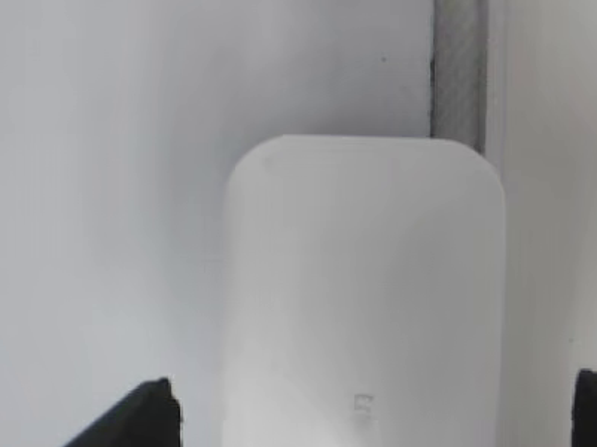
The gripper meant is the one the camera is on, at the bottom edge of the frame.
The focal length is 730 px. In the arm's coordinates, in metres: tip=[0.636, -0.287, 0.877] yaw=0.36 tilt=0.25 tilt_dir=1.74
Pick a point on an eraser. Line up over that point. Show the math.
Eraser: pixel (365, 333)
Where the gripper would land: (361, 351)
Error right in the picture: about 0.000 m
Error up in the picture: about 0.004 m
Picture right, in the arm's axes = (cos(yaw), sin(yaw)) = (cos(0.36), sin(0.36)) = (0.936, 0.352)
Picture up, in the arm's axes = (-sin(yaw), cos(yaw)) = (-0.352, 0.936)
Move = error right * picture right + error up * picture up = 0.000 * (0.936, 0.352) + 0.004 * (-0.352, 0.936) = (-0.001, 0.004) m
New position = tip + move = (0.636, -0.287) + (-0.001, 0.004) = (0.635, -0.283) m
Length of the move = sqrt((-0.001)^2 + 0.004^2) = 0.004 m
Lined up before the move (within 0.02 m)? 0.004 < 0.02, so yes
